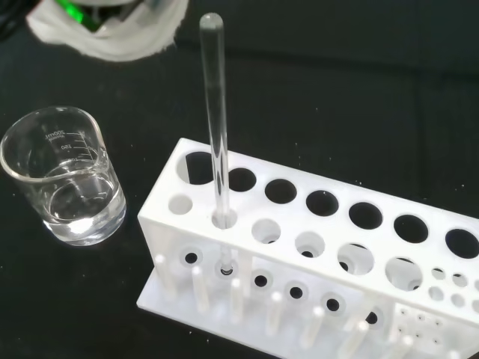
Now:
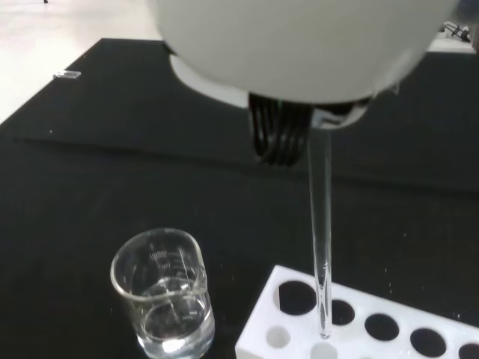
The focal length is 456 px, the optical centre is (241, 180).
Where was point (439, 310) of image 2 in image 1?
[339, 173]
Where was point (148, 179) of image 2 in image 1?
[41, 54]
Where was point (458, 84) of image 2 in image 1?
out of view
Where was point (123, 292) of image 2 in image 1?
[18, 176]
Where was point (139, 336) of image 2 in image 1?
[44, 219]
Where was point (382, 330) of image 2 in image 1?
[280, 194]
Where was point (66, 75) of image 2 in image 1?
out of view
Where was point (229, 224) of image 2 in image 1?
[136, 101]
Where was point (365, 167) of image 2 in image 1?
[277, 37]
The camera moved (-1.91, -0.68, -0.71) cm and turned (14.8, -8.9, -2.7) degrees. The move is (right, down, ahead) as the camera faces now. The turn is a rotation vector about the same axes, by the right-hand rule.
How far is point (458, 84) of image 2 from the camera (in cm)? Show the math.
In image 1: out of view, so can't triangulate
Estimated depth ≈ 66.5 cm
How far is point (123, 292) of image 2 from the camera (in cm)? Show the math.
In image 1: (18, 176)
Lens distortion: small
Corrected for the turn = (18, 176) rotated by (-14.8, 8.9, 2.7) degrees = (93, 284)
Parallax in x = 93 - 123 = -30 px
Pixels from centre = 93 - 241 = -148 px
Depth = (focal length × move right - pixels from centre × move ahead) / parallax = (456 × (-1.91) - (-148) × (-0.71)) / (-30) = (-870.96 - 105.08) / (-30) = -976.04 / (-30) = 32.5 cm
